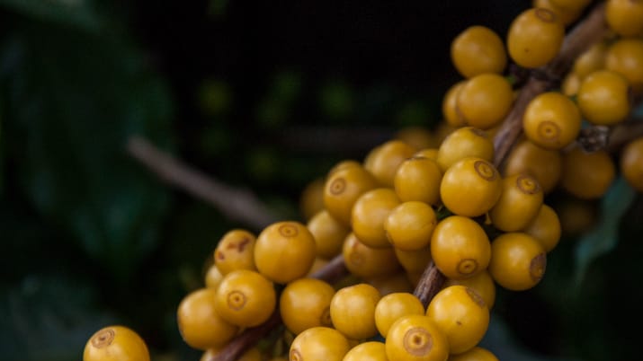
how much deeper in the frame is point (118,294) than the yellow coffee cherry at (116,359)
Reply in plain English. Something like 7 in.
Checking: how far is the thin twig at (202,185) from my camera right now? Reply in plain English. About 15 in.
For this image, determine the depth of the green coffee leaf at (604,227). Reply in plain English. Its depth is about 13 in.
